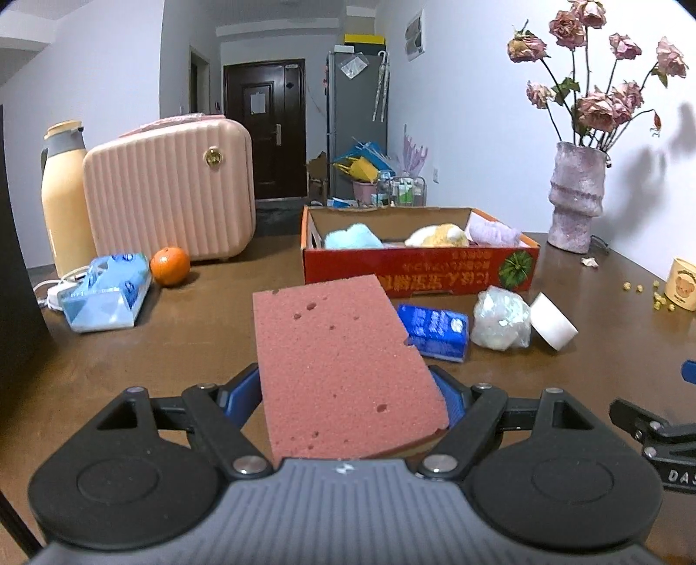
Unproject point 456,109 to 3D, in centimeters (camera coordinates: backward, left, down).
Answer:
(-149.4, -59.5, -98.1)

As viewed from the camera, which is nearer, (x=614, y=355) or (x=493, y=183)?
(x=614, y=355)

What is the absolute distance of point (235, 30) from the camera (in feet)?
10.54

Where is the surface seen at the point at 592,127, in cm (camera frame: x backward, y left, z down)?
(-39.4, -43.1, -28.6)

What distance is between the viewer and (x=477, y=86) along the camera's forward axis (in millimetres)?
1237

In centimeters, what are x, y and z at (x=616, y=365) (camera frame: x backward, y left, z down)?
(-27.0, -30.9, 8.6)

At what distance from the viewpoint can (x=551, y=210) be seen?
3.034ft

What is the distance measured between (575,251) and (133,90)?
3.04 meters

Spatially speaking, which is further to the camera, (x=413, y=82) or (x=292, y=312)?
(x=413, y=82)

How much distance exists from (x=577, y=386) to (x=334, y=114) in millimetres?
3020

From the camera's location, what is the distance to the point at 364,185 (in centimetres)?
262.8

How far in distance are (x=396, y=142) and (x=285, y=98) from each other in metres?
2.46

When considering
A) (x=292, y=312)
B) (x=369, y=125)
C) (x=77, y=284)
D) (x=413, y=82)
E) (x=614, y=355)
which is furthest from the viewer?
(x=369, y=125)

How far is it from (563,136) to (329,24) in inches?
165.76

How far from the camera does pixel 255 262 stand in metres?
0.52

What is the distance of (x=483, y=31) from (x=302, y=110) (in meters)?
3.65

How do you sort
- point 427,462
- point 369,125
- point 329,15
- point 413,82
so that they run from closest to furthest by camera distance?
1. point 427,462
2. point 413,82
3. point 369,125
4. point 329,15

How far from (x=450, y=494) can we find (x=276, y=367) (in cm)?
9.1

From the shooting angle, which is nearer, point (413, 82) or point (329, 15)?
point (413, 82)

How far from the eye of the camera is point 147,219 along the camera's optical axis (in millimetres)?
457

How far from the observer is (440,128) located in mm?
1737

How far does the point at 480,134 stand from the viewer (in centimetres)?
131.6

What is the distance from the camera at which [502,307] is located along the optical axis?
0.951ft
